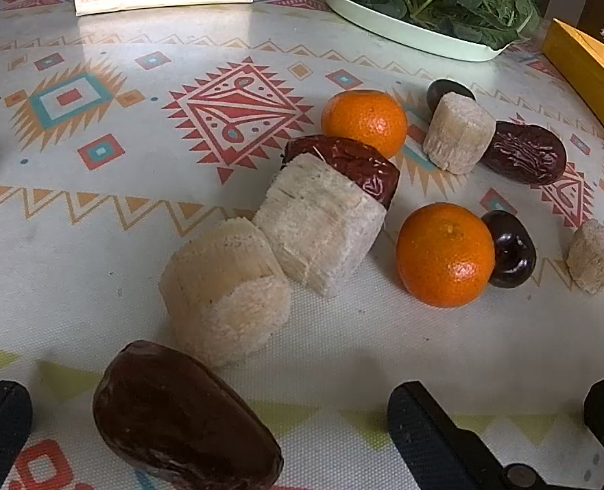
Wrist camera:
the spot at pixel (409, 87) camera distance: 24.5 cm
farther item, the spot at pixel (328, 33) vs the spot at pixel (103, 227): The spot at pixel (328, 33)
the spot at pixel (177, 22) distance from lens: 26.4 cm
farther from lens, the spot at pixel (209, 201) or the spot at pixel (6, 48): The spot at pixel (6, 48)
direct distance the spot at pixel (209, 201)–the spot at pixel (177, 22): 18.5 cm
